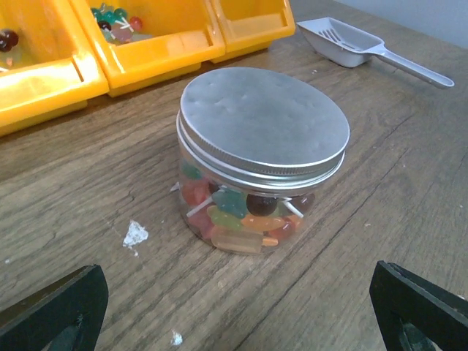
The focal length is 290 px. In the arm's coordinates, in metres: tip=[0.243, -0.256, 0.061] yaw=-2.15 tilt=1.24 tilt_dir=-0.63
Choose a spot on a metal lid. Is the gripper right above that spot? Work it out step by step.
Metal lid: pixel (267, 134)
Going straight down, the gripper lands at: (221, 332)
Error right in the image ≈ 0.010 m
Error up in the image ≈ 0.056 m
Image right, in the arm's axes = (cos(yaw), sin(yaw)) = (cos(-2.15), sin(-2.15)) = (-0.547, -0.837)
Image up, in the arm's axes = (-sin(yaw), cos(yaw)) = (0.837, -0.547)
Move = error right · image right + error up · image up = 0.010 · (-0.547, -0.837) + 0.056 · (0.837, -0.547) = (0.041, -0.039) m
New position = tip + move = (0.243, -0.256) + (0.041, -0.039) = (0.284, -0.295) m
Length of the move = √(0.041² + (-0.039)²) = 0.057 m
Lined up (within 0.02 m)? 0.057 ≥ 0.02, so no
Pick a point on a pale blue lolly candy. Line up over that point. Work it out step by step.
Pale blue lolly candy: pixel (229, 201)
Going straight down, the gripper lands at: (221, 332)
Error right in the image ≈ -0.002 m
Error up in the image ≈ 0.045 m
Image right, in the arm's axes = (cos(yaw), sin(yaw)) = (cos(-2.15), sin(-2.15)) = (-0.547, -0.837)
Image up, in the arm's axes = (-sin(yaw), cos(yaw)) = (0.837, -0.547)
Move = error right · image right + error up · image up = -0.002 · (-0.547, -0.837) + 0.045 · (0.837, -0.547) = (0.039, -0.023) m
New position = tip + move = (0.243, -0.256) + (0.039, -0.023) = (0.282, -0.279) m
Length of the move = √(0.039² + (-0.023)²) = 0.045 m
Lined up before moving (within 0.02 m)? 0.045 ≥ 0.02, so no
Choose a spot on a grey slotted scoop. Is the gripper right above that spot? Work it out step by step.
Grey slotted scoop: pixel (353, 42)
Going straight down, the gripper lands at: (221, 332)
Error right in the image ≈ 0.173 m
Error up in the image ≈ 0.386 m
Image right, in the arm's axes = (cos(yaw), sin(yaw)) = (cos(-2.15), sin(-2.15)) = (-0.547, -0.837)
Image up, in the arm's axes = (-sin(yaw), cos(yaw)) = (0.837, -0.547)
Move = error right · image right + error up · image up = 0.173 · (-0.547, -0.837) + 0.386 · (0.837, -0.547) = (0.228, -0.356) m
New position = tip + move = (0.243, -0.256) + (0.228, -0.356) = (0.471, -0.612) m
Length of the move = √(0.228² + (-0.356)²) = 0.423 m
Lined up (within 0.02 m)? 0.423 ≥ 0.02, so no
